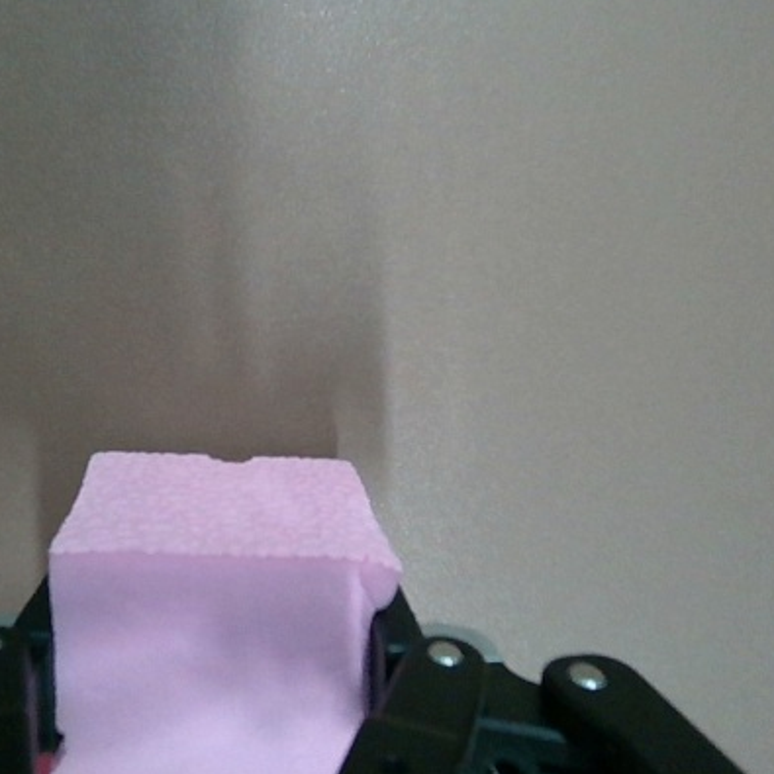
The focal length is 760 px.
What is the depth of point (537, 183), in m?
0.189
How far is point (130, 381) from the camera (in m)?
0.182
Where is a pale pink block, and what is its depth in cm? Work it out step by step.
Position in the image: (218, 586)
Opposite edges: (53, 617), (371, 617)
Size in the image = 371 - 53 = 318 px
Physical size ≈ 5.2 cm
Depth = focal length × physical size / size in the image = 760 × 5.2 / 318 = 12.4 cm
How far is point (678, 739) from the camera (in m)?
0.094
